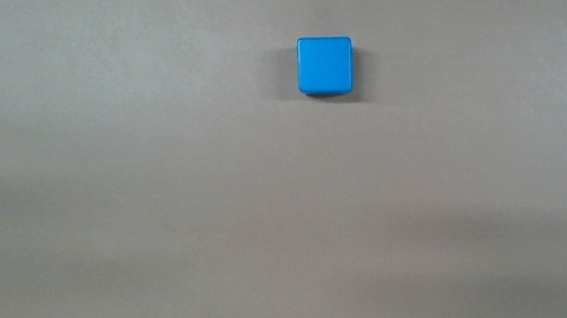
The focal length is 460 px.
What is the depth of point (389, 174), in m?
0.492
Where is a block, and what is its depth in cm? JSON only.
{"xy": [325, 58], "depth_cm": 42.1}
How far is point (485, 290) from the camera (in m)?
0.518
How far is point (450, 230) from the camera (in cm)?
50.4
